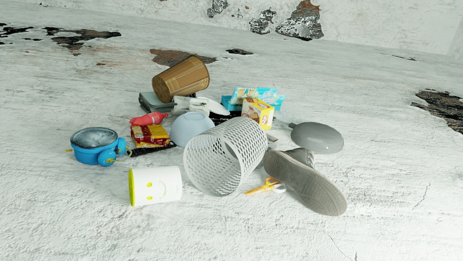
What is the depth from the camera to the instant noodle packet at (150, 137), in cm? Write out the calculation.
Edges: (131, 137), (168, 135)
True span across the view: about 10.8 cm
Apparent span = sqrt((168 - 131)^2 + (137 - 135)^2) = 37 px
Focal length: about 330 px
Depth = focal length * true span / apparent span = 330 * 10.8 / 37 = 96.3 cm
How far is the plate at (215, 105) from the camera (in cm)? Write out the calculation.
Edges: (196, 97), (229, 113)
True span across the view: about 13.5 cm
Apparent span = sqrt((229 - 196)^2 + (113 - 97)^2) = 37 px
Depth = focal length * true span / apparent span = 330 * 13.5 / 37 = 120.4 cm
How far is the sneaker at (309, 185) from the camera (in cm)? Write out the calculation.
Edges: (269, 150), (343, 213)
True span across the view: about 24.6 cm
Apparent span = sqrt((343 - 269)^2 + (213 - 150)^2) = 97 px
Depth = focal length * true span / apparent span = 330 * 24.6 / 97 = 83.7 cm
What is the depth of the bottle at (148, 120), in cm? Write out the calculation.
Edges: (129, 120), (167, 116)
True span across the view: about 12.3 cm
Apparent span = sqrt((167 - 129)^2 + (120 - 116)^2) = 38 px
Depth = focal length * true span / apparent span = 330 * 12.3 / 38 = 106.8 cm
